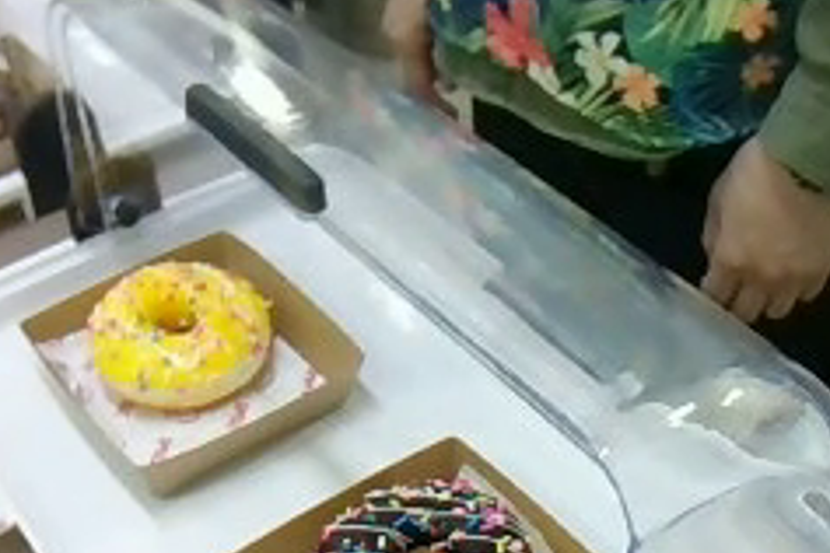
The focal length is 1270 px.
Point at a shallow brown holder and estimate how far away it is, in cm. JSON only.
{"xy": [302, 323], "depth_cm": 64.1}
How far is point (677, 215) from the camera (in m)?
0.88
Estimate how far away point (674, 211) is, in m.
0.88
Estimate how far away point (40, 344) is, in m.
0.65
